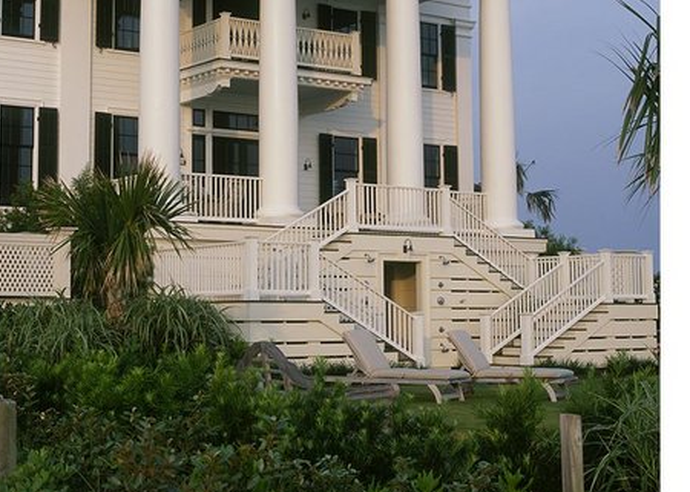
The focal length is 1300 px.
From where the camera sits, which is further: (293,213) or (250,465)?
(293,213)

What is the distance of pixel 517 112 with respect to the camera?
22178 mm

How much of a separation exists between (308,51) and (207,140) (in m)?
2.19

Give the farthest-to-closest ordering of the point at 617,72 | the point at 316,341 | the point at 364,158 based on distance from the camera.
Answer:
the point at 364,158 → the point at 316,341 → the point at 617,72

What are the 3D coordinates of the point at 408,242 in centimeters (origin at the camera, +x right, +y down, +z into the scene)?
(88, -5, 1850)

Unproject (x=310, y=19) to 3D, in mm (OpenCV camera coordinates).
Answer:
(-580, -3894, 22287)

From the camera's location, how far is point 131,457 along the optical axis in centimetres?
520

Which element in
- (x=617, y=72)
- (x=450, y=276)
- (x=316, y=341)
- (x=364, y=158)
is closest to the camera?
(x=617, y=72)

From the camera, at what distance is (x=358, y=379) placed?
14.2 metres

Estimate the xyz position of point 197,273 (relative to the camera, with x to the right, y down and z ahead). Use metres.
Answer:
(-1.75, 0.33, 15.46)

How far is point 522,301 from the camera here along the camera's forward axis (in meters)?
18.4

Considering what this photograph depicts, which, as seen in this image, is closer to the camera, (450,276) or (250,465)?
(250,465)

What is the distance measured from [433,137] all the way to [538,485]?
17.8 metres

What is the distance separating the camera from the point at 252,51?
20251mm

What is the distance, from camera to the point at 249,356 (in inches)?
559

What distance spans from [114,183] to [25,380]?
4284 millimetres

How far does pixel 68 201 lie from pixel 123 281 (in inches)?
39.7

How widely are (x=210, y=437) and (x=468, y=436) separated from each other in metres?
1.44

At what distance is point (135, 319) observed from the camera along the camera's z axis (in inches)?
501

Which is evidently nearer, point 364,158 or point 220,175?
point 220,175

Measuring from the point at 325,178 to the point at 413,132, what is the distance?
7.84ft

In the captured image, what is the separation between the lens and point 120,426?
313 inches

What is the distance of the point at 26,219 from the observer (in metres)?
14.8
